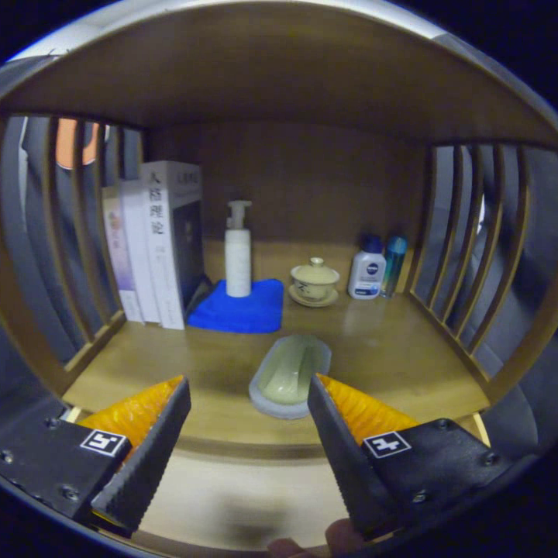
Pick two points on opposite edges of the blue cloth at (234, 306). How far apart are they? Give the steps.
Actual span ≈ 12.8 cm
Edges: (198, 306), (282, 306)
Span in pixels = 282 − 198 = 84 px
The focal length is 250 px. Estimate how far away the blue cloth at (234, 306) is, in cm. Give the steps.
Depth = focal length × actual span / span in pixels = 250 × 12.8 / 84 = 38.1 cm
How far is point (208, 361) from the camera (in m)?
0.284
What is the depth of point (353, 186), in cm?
37.4
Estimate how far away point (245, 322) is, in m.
0.350
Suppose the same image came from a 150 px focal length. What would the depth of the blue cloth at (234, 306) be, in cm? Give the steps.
Depth = focal length × actual span / span in pixels = 150 × 12.8 / 84 = 22.9 cm
